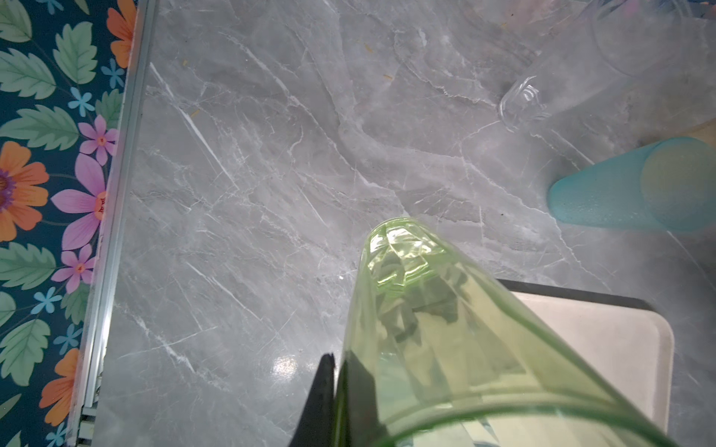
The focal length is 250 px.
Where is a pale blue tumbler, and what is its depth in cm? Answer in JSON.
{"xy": [593, 199], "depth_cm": 27.2}
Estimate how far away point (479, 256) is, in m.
0.335
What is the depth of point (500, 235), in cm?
33.6
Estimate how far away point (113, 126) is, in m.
0.389
